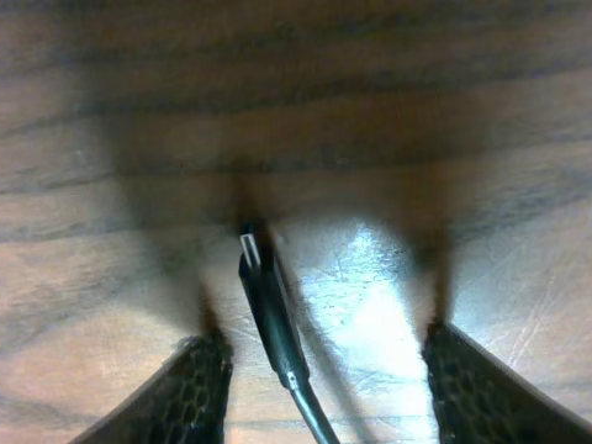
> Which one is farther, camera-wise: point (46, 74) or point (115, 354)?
point (115, 354)
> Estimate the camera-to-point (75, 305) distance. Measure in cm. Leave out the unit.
9.1
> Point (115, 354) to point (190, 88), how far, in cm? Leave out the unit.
7.2
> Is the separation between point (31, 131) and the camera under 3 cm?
No.
